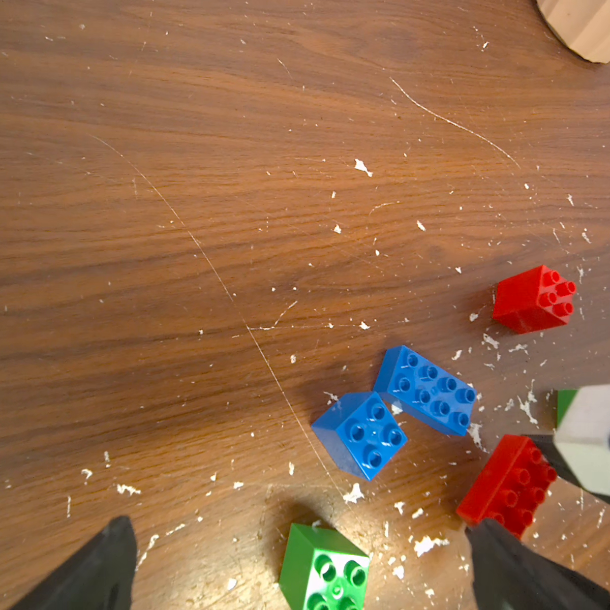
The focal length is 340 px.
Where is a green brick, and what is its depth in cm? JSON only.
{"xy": [324, 566], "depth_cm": 15.9}
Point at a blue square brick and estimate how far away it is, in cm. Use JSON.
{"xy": [358, 430], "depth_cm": 18.0}
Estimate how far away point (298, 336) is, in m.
0.22
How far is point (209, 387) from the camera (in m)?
0.19
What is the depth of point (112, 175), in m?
0.20
